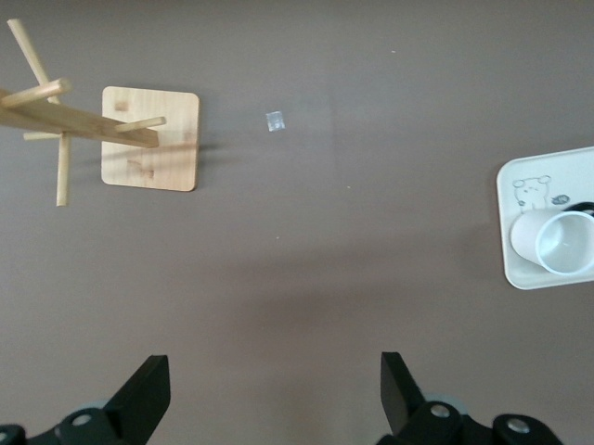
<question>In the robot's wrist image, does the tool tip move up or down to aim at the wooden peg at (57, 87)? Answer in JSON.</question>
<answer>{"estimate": "up"}</answer>
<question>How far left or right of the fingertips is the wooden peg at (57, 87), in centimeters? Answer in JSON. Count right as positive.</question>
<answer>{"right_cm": -17.1}</answer>
